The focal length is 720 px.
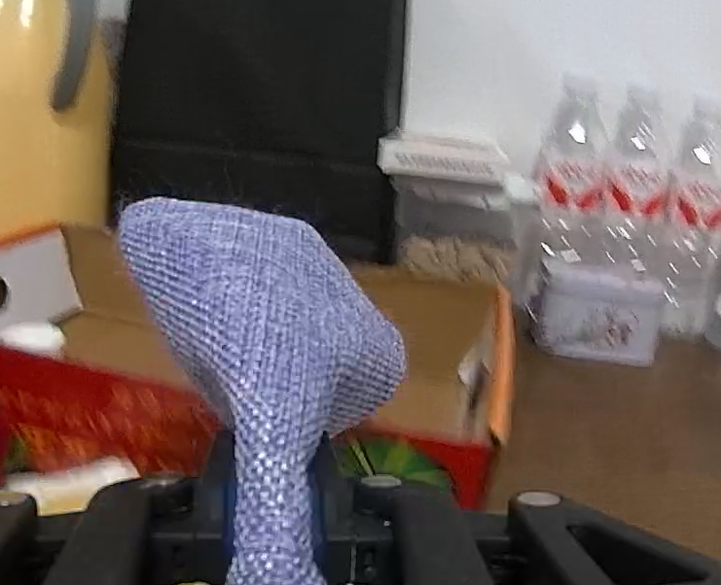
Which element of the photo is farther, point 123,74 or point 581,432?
point 123,74

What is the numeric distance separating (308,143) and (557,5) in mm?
282

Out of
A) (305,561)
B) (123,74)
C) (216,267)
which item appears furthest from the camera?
(123,74)

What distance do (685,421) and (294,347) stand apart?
1.384 ft

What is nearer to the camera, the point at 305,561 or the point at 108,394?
the point at 305,561

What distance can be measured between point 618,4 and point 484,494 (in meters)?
0.548

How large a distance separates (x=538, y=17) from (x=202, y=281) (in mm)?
614

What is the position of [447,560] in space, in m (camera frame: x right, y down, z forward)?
(0.010, 0.030, 0.079)

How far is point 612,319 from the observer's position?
56.5cm

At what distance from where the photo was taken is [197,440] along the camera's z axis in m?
0.270

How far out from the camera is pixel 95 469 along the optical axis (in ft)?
0.761

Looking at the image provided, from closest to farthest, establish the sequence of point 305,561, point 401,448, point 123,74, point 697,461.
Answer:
point 305,561, point 401,448, point 697,461, point 123,74

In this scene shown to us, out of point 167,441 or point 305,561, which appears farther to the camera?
point 167,441

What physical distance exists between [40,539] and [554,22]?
2.206 feet

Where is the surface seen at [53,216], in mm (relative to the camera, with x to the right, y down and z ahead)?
(-234, -58, 517)

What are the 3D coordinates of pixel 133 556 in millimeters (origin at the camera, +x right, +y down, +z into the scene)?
(-25, 31, 77)

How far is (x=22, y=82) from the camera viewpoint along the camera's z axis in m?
0.480

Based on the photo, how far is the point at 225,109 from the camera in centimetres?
61.0

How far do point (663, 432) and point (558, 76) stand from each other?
1.207 ft

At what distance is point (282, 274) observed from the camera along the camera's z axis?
0.443ft

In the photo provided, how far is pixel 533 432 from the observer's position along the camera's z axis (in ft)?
1.399

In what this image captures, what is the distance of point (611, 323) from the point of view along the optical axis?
22.27 inches

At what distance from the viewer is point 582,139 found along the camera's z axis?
64.1 cm
